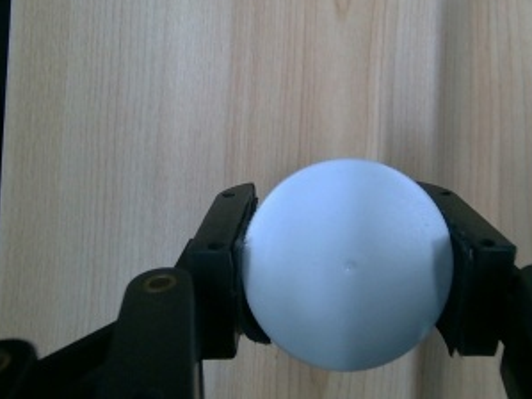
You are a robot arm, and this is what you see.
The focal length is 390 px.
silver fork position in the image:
not in frame
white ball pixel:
347,275
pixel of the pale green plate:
not found
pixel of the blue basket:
no blue basket in view
